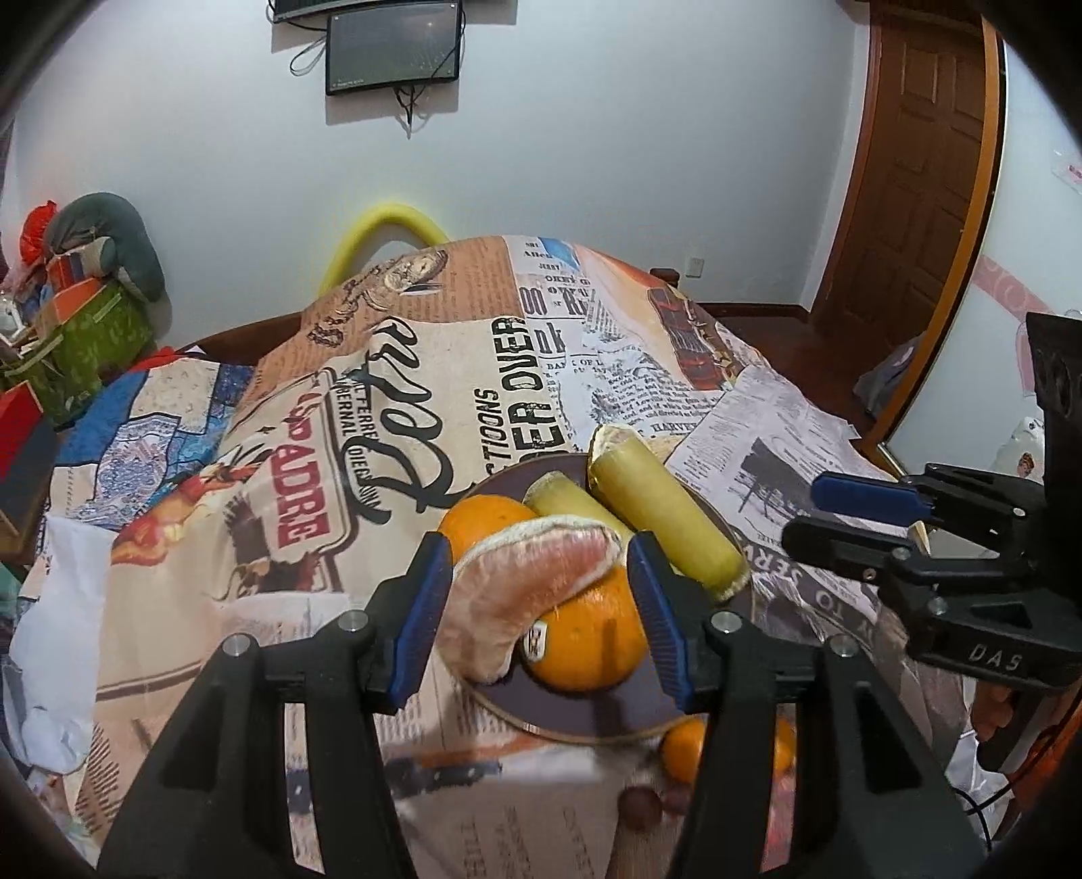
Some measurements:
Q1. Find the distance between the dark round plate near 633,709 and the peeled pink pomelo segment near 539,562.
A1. 99 millimetres.

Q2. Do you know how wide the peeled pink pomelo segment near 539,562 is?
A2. 41 millimetres.

